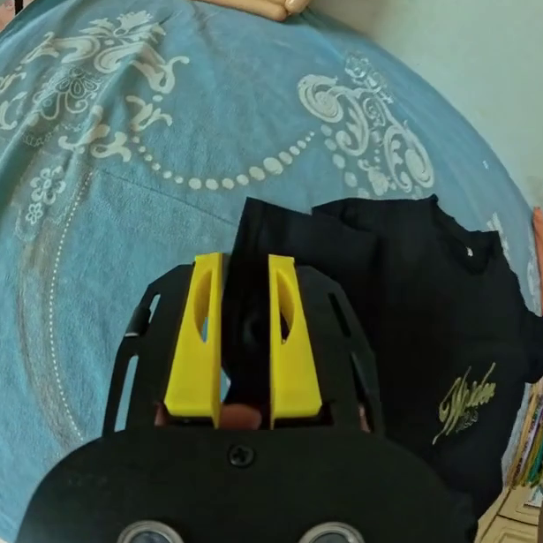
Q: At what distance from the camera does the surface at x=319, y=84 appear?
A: Approximately 32.9cm.
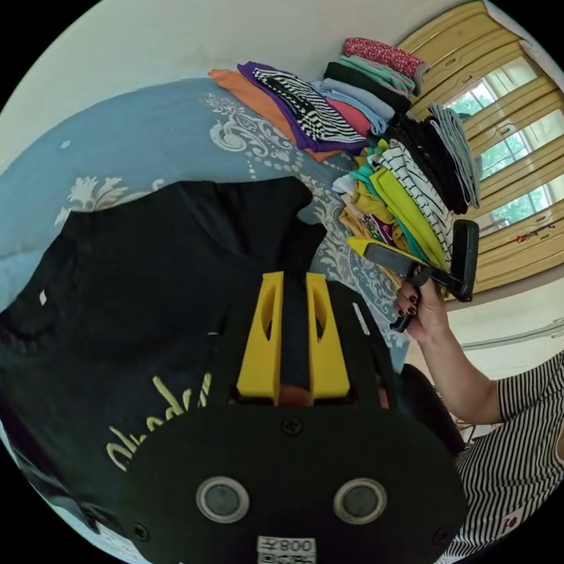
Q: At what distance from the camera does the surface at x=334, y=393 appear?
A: Approximately 6.0cm.
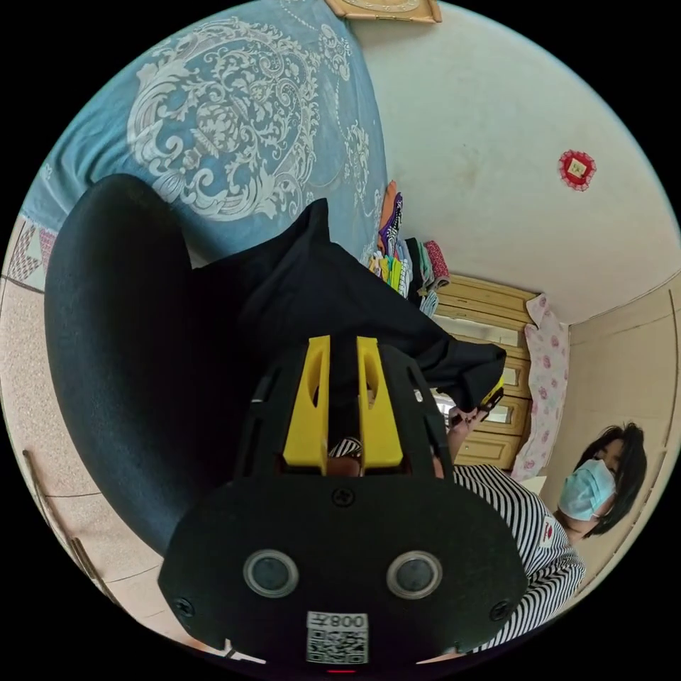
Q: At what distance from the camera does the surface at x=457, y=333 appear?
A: Approximately 200.8cm.
